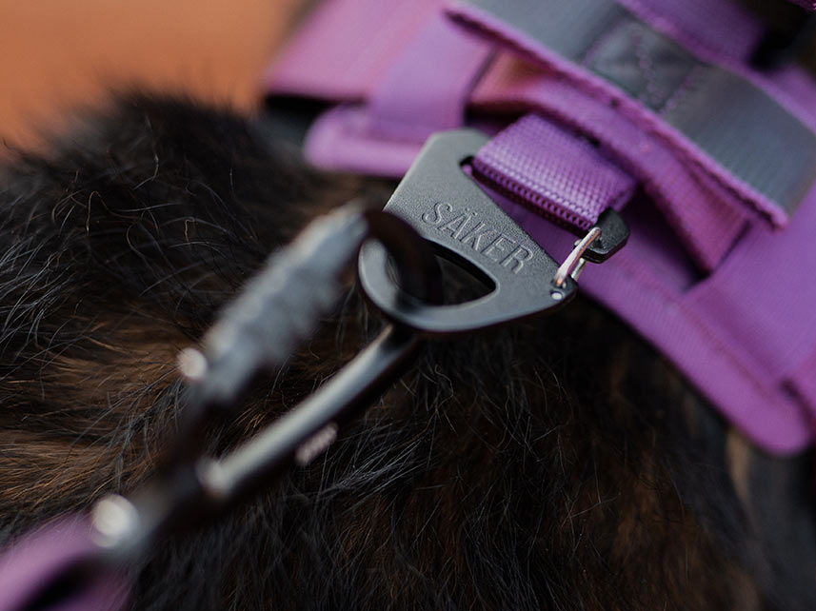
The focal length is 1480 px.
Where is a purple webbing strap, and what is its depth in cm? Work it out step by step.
Location: (552, 172)
Endpoints: (485, 146), (626, 201)
Apparent size = sqrt((626 - 485)^2 + (201 - 146)^2) = 151 px
Physical size: about 2.6 cm
Distance from the camera = focal length * physical size / apparent size = 1480 * 2.6 / 151 = 25.5 cm
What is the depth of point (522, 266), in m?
0.24
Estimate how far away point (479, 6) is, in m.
0.27
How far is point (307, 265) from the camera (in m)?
0.20
